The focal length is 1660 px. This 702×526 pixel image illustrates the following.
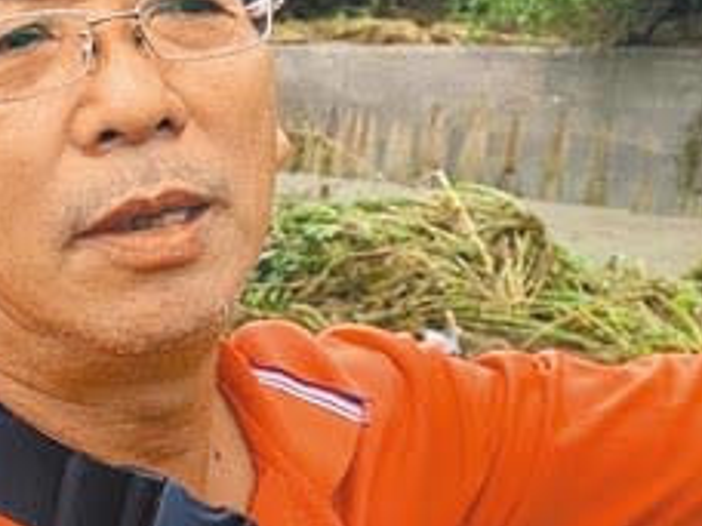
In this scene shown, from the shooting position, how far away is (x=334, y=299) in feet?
19.3

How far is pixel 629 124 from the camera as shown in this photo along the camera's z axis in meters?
11.4

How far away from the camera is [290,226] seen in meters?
6.29

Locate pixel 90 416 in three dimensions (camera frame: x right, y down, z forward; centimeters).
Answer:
(-21, 12, 134)

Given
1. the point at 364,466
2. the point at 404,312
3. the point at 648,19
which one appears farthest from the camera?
the point at 648,19

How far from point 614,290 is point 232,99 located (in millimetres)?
4490

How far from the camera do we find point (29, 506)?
1.18m

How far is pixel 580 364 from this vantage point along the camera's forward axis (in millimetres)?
1700

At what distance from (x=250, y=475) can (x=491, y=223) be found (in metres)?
4.65

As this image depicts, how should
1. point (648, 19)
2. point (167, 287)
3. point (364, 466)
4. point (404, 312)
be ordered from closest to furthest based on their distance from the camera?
point (167, 287), point (364, 466), point (404, 312), point (648, 19)

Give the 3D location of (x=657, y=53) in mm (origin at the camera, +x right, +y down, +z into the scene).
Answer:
(2070, -1416, 11249)

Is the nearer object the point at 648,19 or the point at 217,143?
the point at 217,143

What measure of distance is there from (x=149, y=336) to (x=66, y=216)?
108 millimetres

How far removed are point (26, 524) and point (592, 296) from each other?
463 centimetres

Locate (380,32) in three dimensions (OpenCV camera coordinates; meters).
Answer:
(0.25, -2.00, 14.34)

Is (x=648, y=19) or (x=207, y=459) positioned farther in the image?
(x=648, y=19)

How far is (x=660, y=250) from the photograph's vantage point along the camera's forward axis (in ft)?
31.5

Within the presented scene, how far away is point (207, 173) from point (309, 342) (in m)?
0.36

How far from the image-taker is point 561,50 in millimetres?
11890

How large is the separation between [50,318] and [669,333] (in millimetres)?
4187

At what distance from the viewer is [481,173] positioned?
12.4m

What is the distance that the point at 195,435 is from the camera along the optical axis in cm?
140
